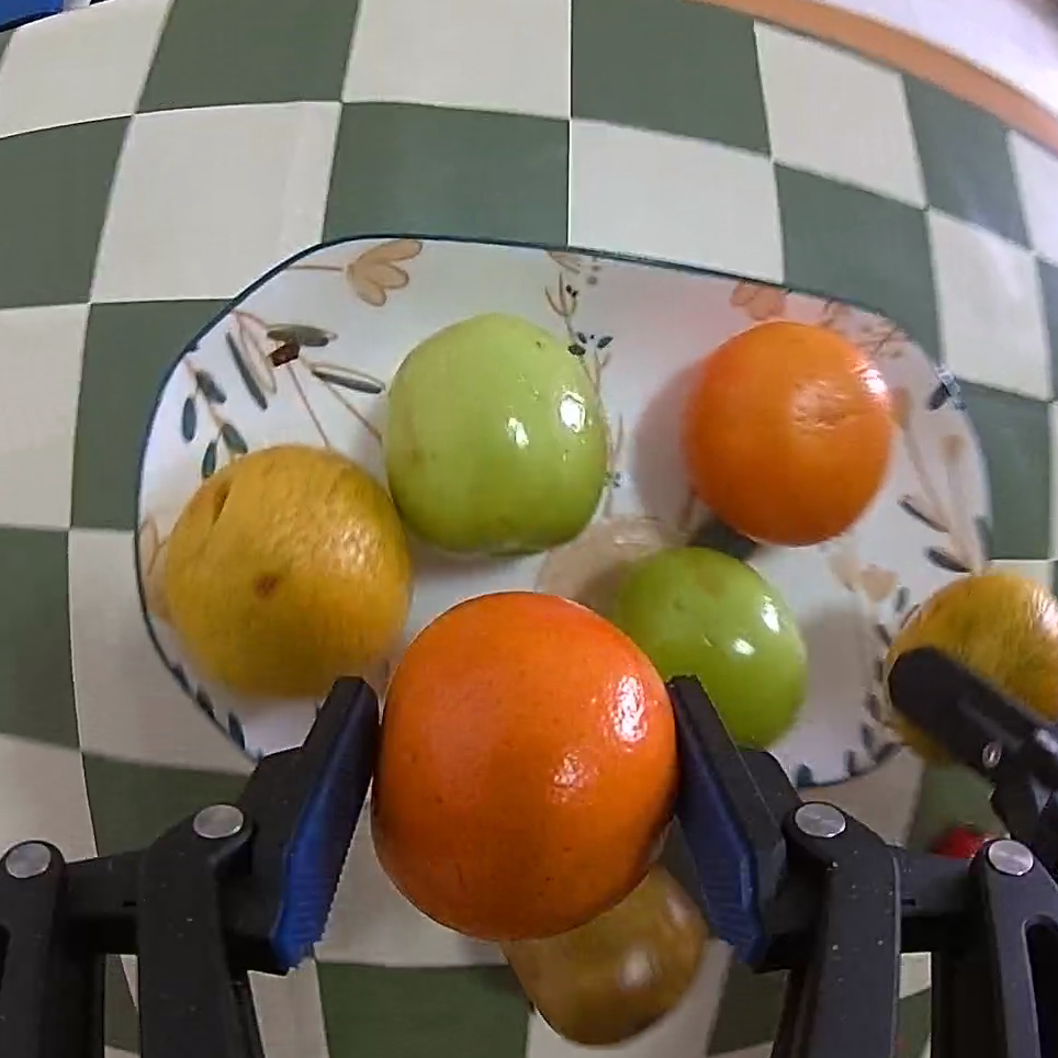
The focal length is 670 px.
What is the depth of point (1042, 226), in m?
0.24
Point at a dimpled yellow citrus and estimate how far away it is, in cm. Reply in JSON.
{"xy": [285, 588], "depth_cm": 13.0}
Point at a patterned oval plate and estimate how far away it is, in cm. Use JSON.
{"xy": [297, 360], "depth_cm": 18.3}
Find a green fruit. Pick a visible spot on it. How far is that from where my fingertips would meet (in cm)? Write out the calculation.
Where the fingertips would meet: pixel (512, 686), depth ≈ 13.1 cm
Green fruit: pixel (493, 409), depth ≈ 14.7 cm
Ahead = object depth − fingertip depth = 14.7 − 13.1 = 1.6 cm
Right of the fingertips ≈ -0.4 cm
Down from the fingertips ≈ -5.7 cm
Distance = √(ahead² + right² + down²) = √(1.6² + (-0.4)² + (-5.7)²) = 5.9 cm
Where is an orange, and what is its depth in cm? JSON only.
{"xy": [529, 752], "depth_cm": 8.6}
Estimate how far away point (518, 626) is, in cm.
10.1
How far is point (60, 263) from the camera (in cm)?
18.4
